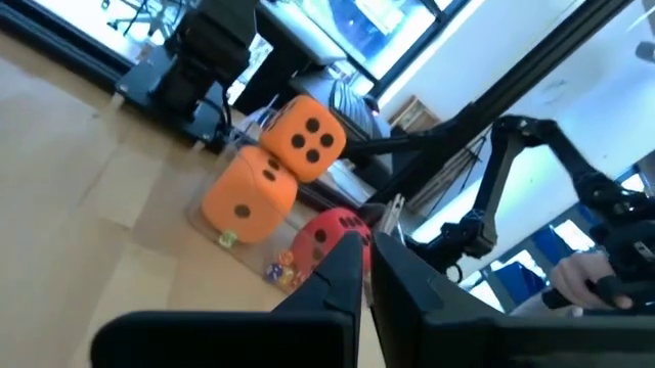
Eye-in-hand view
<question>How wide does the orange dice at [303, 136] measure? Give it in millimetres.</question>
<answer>88 millimetres</answer>
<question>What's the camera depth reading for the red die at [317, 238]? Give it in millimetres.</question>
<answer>415 millimetres</answer>
